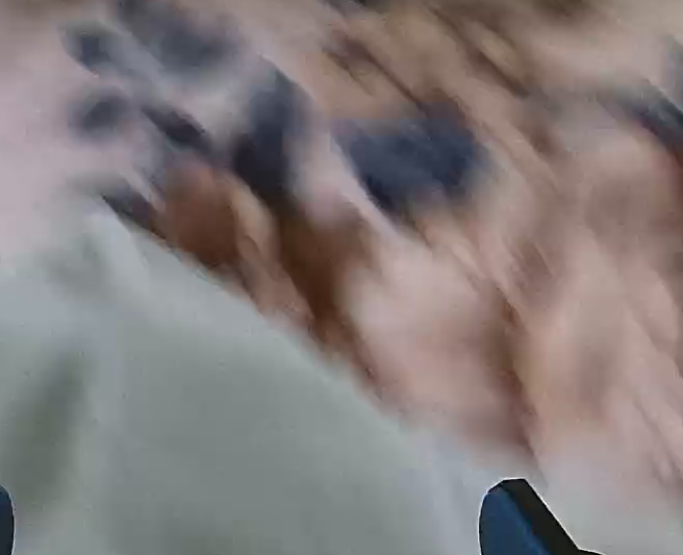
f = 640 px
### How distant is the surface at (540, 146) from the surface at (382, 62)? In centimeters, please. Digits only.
6.5

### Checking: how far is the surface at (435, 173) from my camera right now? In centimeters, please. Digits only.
22.3

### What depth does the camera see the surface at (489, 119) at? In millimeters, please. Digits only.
225

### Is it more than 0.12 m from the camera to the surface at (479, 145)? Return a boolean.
true

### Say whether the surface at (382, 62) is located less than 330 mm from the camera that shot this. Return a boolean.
true

